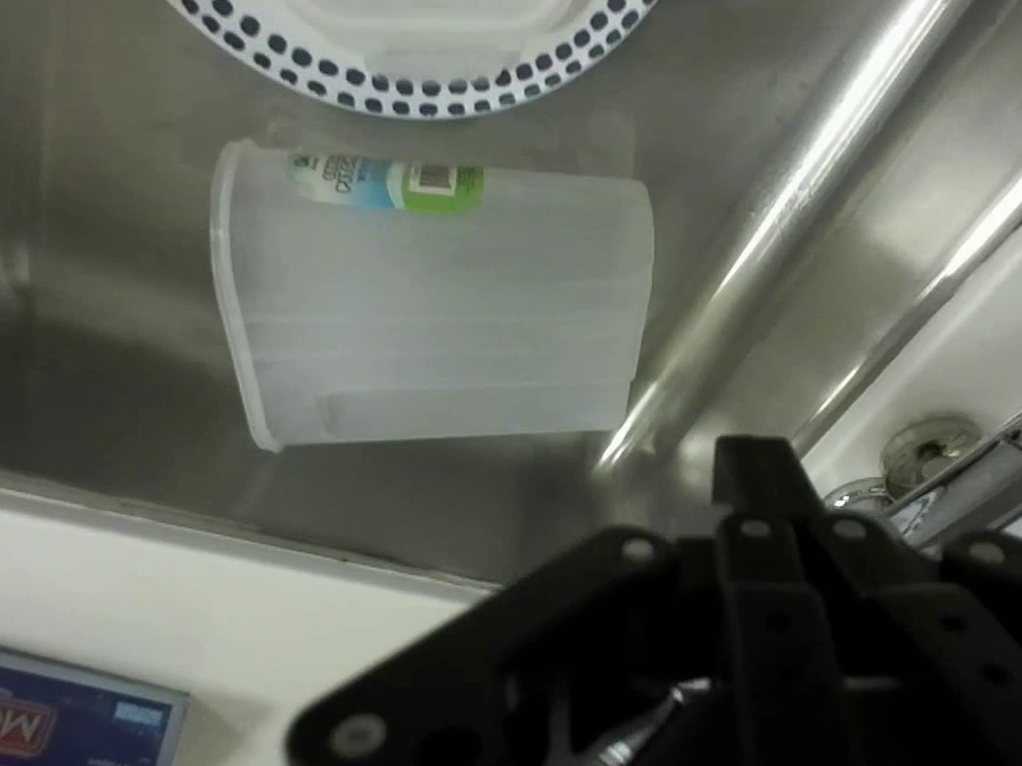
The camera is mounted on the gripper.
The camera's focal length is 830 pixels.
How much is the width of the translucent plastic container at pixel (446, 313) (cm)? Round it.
Approximately 21 centimetres.

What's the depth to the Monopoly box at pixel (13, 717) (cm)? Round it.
Maybe 46 centimetres.

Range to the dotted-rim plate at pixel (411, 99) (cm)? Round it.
Estimated at 41 centimetres.

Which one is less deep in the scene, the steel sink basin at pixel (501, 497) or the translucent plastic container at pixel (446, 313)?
That would be the translucent plastic container.

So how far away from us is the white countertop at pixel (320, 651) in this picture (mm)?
Around 502 millimetres.

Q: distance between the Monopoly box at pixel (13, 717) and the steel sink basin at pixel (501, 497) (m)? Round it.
That's roughly 0.29 metres.

